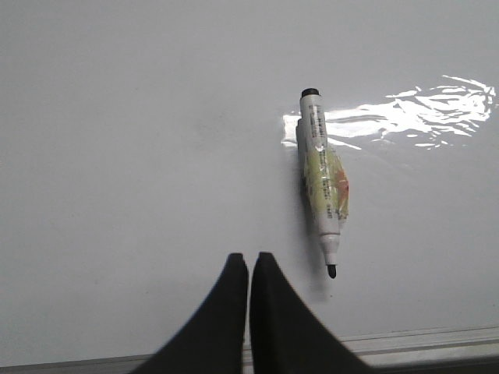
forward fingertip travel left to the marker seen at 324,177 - 13 centimeters
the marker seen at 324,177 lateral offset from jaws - Right: 5 centimeters
